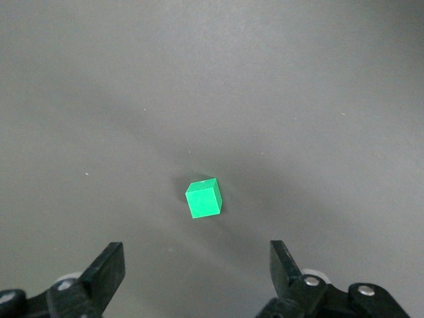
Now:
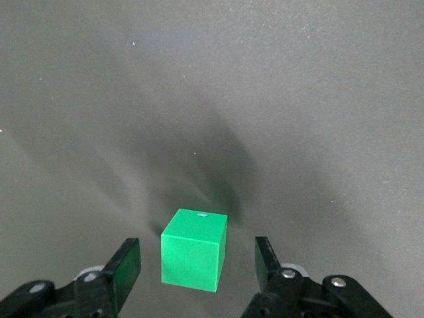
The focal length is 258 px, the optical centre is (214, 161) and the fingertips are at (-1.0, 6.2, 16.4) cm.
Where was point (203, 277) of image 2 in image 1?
[210, 204]
